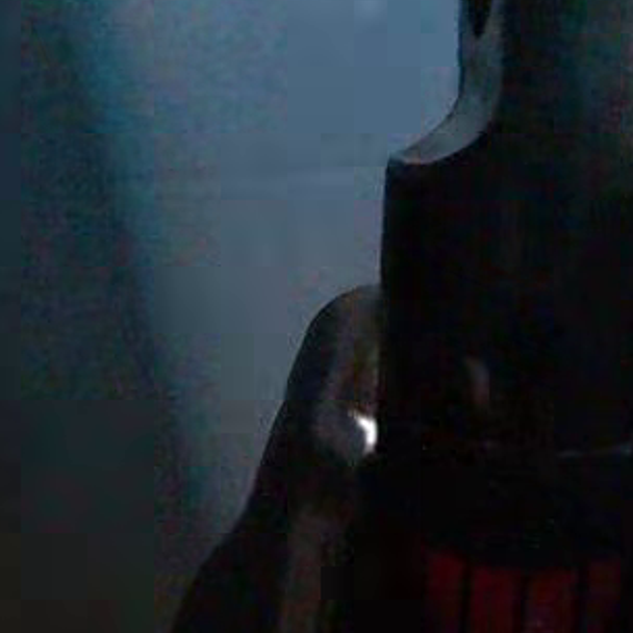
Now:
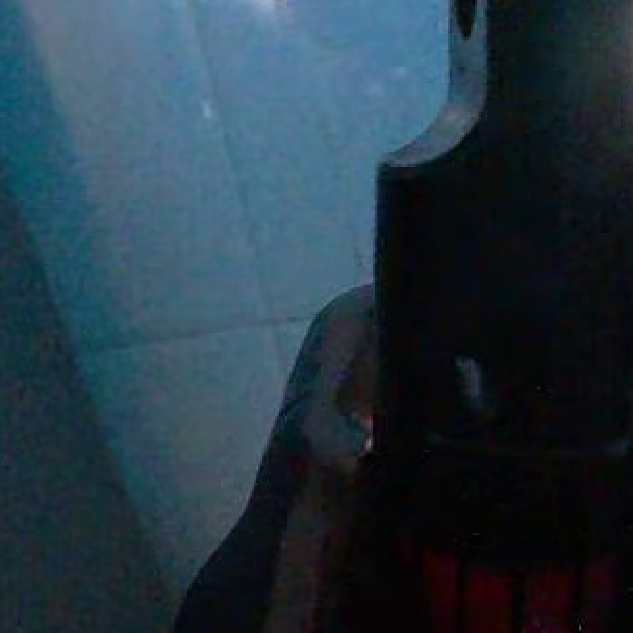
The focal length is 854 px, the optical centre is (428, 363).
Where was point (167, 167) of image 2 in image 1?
[198, 35]
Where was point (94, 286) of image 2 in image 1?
[132, 124]
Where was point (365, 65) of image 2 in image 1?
out of view
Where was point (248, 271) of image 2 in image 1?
[253, 125]
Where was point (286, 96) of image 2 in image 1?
out of view
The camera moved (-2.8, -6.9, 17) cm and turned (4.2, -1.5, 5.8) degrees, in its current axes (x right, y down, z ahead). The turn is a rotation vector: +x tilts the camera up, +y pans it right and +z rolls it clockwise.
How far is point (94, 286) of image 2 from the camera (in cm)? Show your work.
Match in image 1: (132, 124)
Lens distortion: small
With the camera's turn undone = (132, 124) rotated by (-4.2, 1.5, -5.8) degrees = (142, 221)
Parallax in y = 221 − 286 = -65 px
Pixels from centre = 221 − 363 = -142 px
Depth = (focal length × move down − pixels from centre × move ahead) ÷ parallax = (854 × (-6.9) − (-142) × 17) ÷ (-65) = (-5892.6 − (-2414)) ÷ (-65) = -3478.6 ÷ (-65) = 53.5 cm
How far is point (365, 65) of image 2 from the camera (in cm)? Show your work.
Match in image 1: out of view, so can't triangulate
Estimated depth ≈ 46.9 cm
